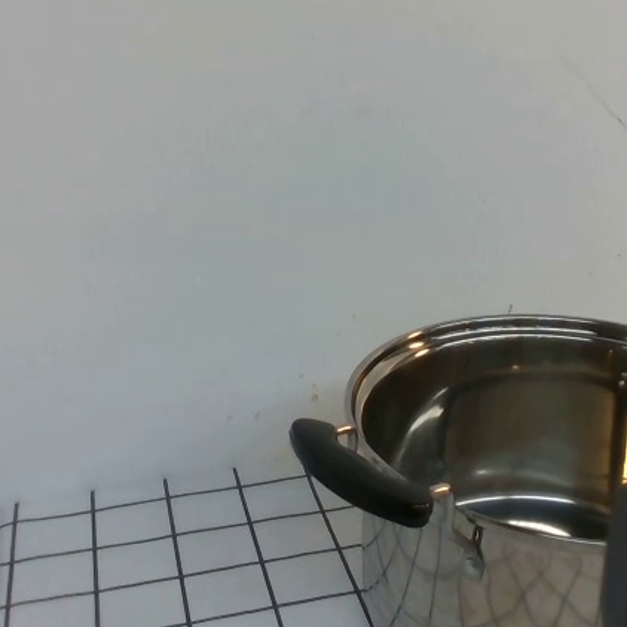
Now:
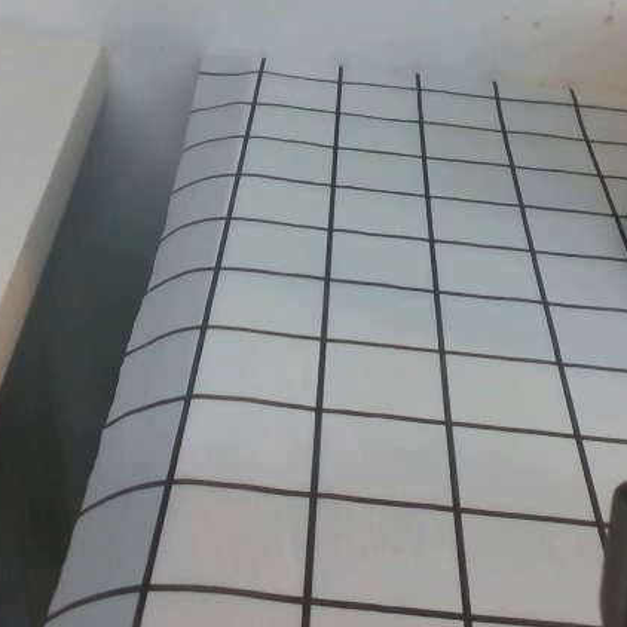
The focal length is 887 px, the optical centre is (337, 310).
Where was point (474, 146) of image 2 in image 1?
[226, 549]
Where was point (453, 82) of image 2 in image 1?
[199, 479]
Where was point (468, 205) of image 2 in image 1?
[228, 621]
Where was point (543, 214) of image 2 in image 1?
[295, 610]
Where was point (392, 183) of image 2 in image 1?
[155, 618]
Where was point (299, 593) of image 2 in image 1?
out of view
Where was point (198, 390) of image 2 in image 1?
out of view
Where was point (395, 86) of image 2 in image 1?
[146, 500]
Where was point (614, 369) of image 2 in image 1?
out of view
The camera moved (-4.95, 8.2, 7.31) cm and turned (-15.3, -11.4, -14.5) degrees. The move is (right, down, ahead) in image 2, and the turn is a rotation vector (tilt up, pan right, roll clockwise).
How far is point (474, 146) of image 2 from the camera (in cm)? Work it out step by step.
Same point in image 1: (226, 549)
Lens distortion: small
Without the rotation = (226, 549) rotated by (15.3, 11.4, 14.5) degrees = (378, 295)
Parallax in y = 295 - 146 = 149 px
Pixels from centre = 295 - 310 = -15 px
Depth = (focal length × move down - pixels from centre × move ahead) / parallax = (887 × 8.2 - (-15) × 7.31) / 149 = (7273.4 - (-109.65)) / 149 = 7383.05 / 149 = 49.6 cm
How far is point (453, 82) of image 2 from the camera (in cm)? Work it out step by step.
Same point in image 1: (199, 479)
Lens distortion: small
Without the rotation = (199, 479) rotated by (15.3, 11.4, 14.5) degrees = (369, 224)
Parallax in y = 224 - 82 = 142 px
Pixels from centre = 224 - 310 = -86 px
Depth = (focal length × move down - pixels from centre × move ahead) / parallax = (887 × 8.2 - (-86) × 7.31) / 142 = (7273.4 - (-628.66)) / 142 = 7902.06 / 142 = 55.6 cm
